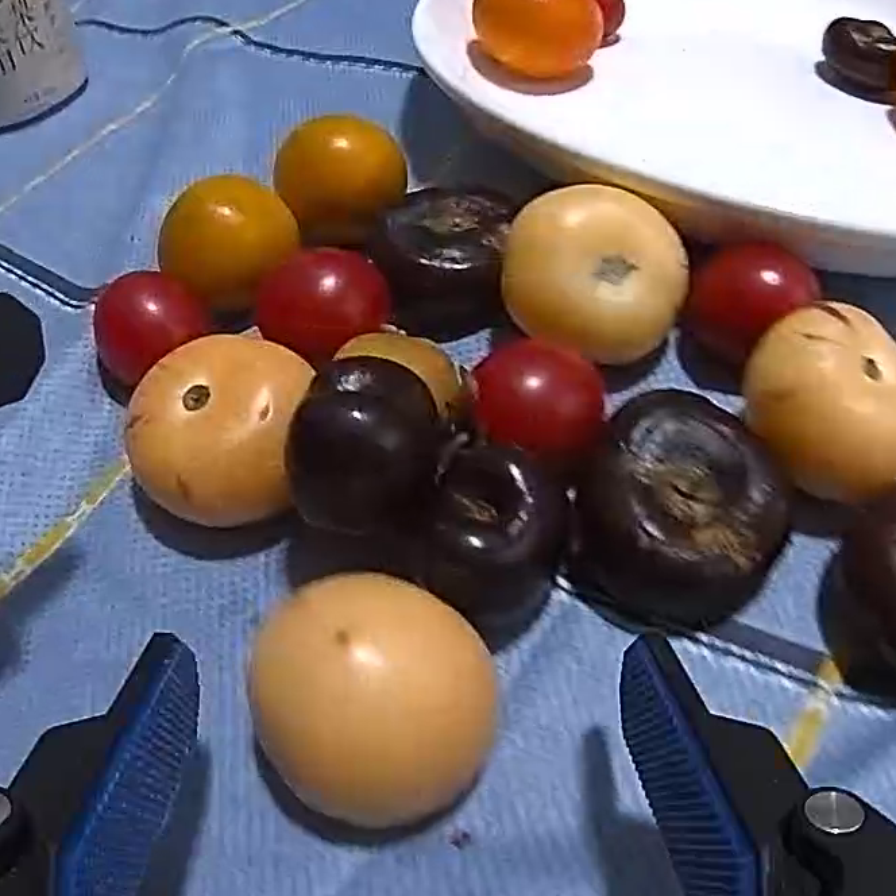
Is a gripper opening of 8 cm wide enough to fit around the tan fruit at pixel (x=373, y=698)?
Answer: yes
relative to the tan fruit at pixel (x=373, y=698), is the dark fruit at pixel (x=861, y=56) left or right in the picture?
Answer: right
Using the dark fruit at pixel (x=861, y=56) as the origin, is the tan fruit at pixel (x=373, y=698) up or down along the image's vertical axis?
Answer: down
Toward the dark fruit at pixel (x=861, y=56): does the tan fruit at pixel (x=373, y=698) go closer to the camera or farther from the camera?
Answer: farther
